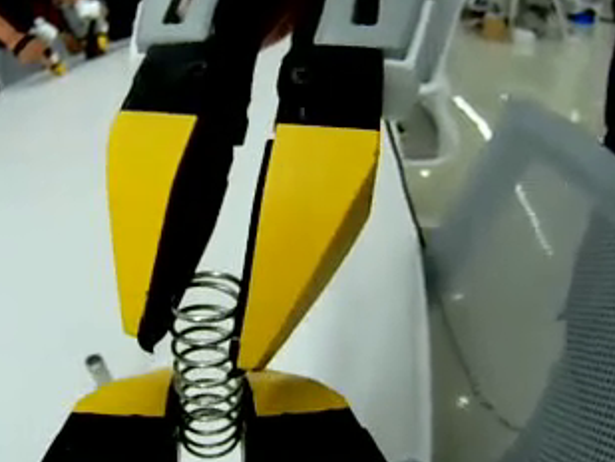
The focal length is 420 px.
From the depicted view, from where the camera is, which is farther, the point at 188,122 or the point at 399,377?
the point at 399,377

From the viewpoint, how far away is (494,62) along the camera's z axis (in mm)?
3300

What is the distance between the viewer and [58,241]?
0.406m

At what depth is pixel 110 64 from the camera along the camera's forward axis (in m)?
1.161

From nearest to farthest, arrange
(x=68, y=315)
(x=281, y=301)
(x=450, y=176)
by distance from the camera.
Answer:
(x=281, y=301) < (x=68, y=315) < (x=450, y=176)

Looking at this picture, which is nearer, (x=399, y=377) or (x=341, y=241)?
(x=341, y=241)

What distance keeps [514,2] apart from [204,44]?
5244mm

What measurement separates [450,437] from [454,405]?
0.026 meters

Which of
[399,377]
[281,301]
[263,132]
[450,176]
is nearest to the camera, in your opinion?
[281,301]

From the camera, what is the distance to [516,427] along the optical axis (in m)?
0.235

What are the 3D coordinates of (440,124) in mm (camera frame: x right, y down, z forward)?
(383, -279, 1117)

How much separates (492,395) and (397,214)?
22.8 cm

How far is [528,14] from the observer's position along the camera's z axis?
4.164 metres

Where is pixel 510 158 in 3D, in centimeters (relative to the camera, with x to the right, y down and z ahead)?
(16.7, -5.1, 31.1)

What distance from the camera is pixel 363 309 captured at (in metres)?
0.337

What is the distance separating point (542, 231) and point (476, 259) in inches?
2.66

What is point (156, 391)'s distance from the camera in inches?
3.57

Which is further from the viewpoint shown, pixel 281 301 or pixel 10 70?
pixel 10 70

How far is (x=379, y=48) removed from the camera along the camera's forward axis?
8.7 centimetres

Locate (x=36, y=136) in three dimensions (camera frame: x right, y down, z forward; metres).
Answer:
(-0.516, -0.176, 0.676)

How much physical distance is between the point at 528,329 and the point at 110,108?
2.745 ft

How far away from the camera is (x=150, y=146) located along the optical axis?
82 millimetres

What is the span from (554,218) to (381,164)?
291 millimetres
